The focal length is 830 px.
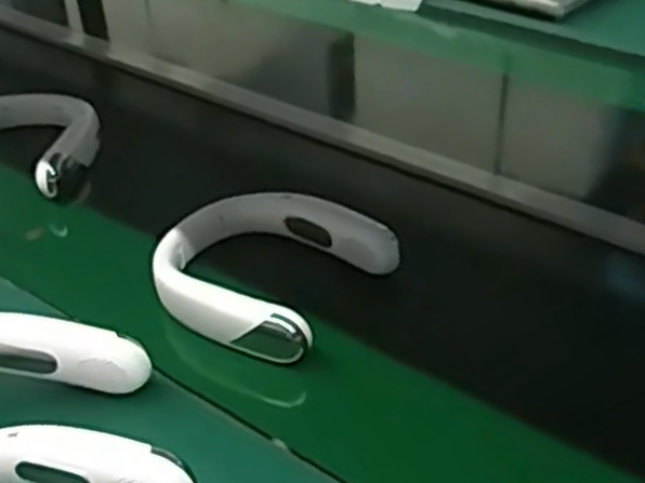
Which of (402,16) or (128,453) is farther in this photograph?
(402,16)

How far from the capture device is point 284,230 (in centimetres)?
93.4

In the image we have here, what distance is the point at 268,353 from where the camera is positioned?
76.4 centimetres

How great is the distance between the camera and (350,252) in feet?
2.862

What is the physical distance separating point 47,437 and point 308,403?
24.9cm

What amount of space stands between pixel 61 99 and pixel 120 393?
0.573 meters

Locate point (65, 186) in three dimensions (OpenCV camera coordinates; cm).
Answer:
(-32.2, -6.8, 107.3)

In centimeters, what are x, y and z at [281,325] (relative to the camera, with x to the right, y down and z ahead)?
(-3.5, 7.5, 74.1)

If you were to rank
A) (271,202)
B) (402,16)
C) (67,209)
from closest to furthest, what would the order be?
(271,202), (67,209), (402,16)

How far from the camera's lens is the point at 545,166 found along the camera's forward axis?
1922mm

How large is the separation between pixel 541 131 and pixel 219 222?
118.1 cm

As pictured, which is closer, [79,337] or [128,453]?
[128,453]

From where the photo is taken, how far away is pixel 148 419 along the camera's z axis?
70.1 centimetres

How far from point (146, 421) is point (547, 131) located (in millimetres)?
1420

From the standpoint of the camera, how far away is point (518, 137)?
1965 millimetres

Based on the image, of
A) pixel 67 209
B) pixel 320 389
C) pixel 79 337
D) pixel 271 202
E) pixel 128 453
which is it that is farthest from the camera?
pixel 67 209

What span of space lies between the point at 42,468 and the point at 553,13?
1168 mm

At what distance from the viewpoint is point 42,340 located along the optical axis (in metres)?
0.689

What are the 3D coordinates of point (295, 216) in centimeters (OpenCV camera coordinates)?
(-2.8, -2.7, 92.5)

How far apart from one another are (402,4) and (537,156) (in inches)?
22.52

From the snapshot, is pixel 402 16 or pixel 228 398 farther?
pixel 402 16

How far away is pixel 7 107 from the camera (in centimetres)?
115.9

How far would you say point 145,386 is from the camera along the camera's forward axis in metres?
0.730
